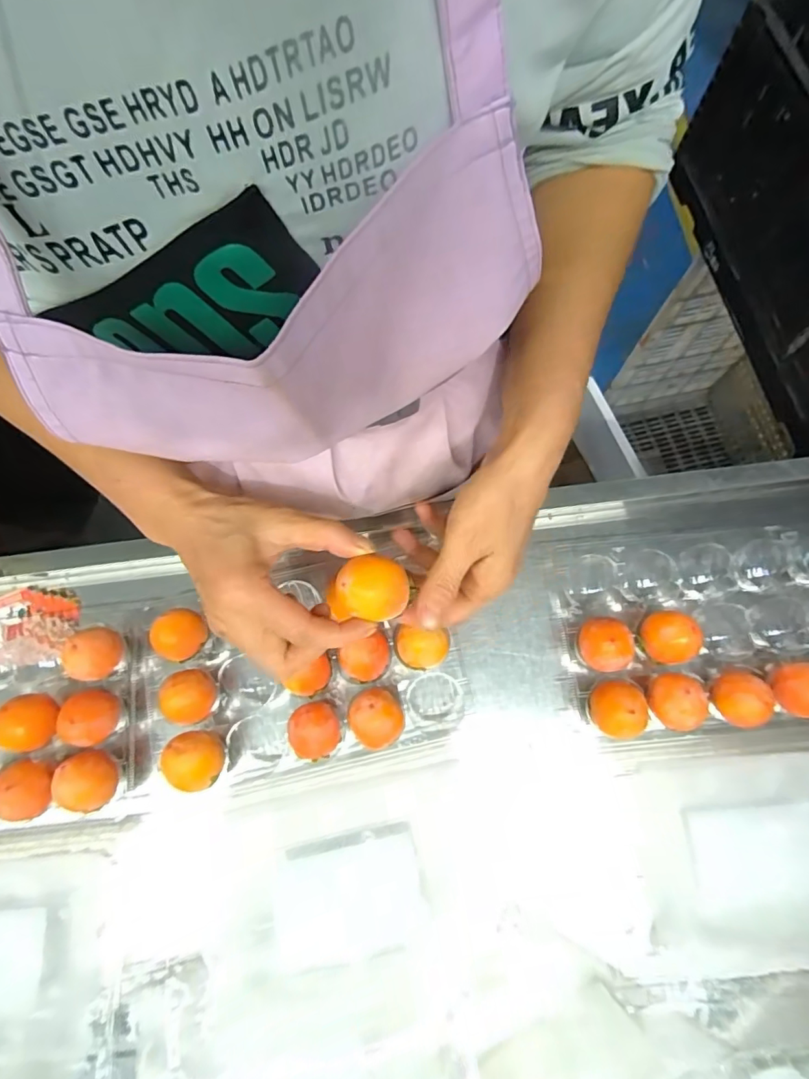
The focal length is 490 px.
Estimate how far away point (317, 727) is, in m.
0.345
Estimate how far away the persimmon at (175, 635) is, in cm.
37.4
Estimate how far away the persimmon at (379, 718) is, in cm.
36.0
